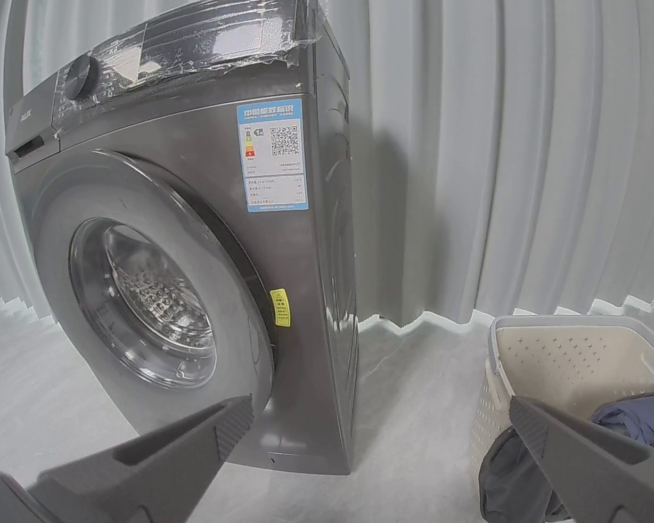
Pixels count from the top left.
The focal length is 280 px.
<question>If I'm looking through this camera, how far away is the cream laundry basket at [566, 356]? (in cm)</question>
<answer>45.0</answer>
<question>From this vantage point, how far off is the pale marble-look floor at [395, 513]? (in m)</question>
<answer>0.443</answer>
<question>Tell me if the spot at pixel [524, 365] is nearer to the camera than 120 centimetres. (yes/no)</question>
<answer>yes</answer>
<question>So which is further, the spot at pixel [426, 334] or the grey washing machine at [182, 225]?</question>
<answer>spot at pixel [426, 334]</answer>
